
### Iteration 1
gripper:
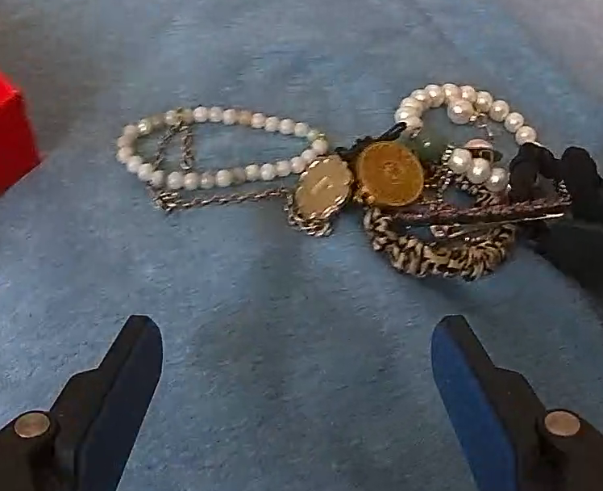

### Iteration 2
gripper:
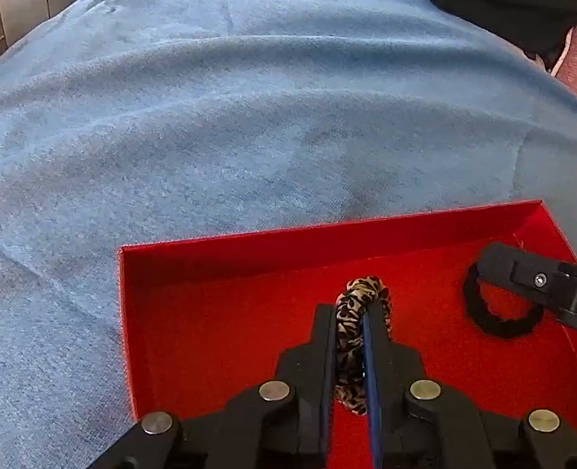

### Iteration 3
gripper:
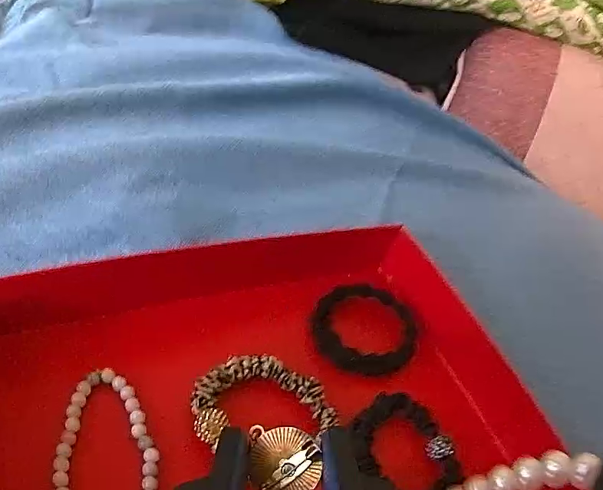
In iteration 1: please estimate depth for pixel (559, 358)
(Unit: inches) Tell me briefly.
Depth: 6.1 inches.

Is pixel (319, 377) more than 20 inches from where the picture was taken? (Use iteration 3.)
Nope.

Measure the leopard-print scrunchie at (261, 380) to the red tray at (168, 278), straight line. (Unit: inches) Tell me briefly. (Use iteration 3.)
Straight line: 2.4 inches.

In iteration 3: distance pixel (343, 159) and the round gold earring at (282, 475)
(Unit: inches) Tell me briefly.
Somewhere around 11.3 inches.

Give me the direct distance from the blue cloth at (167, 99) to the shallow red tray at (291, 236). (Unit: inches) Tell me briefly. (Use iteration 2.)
Straight line: 5.5 inches.

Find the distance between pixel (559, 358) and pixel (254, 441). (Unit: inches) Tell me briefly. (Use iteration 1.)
Straight line: 4.2 inches.

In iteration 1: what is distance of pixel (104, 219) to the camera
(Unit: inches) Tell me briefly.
6.2 inches.

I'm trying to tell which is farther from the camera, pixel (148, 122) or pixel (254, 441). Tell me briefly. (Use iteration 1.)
I think pixel (148, 122).

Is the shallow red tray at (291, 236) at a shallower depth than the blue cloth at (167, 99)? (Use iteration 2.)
Yep.

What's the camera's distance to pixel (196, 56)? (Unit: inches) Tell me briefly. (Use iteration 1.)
Estimated at 7.9 inches.

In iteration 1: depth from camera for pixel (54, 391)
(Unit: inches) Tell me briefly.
Pixel (54, 391) sits about 5.0 inches away.

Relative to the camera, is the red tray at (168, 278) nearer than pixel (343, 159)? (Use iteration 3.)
Yep.

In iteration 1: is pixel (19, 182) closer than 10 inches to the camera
Yep.

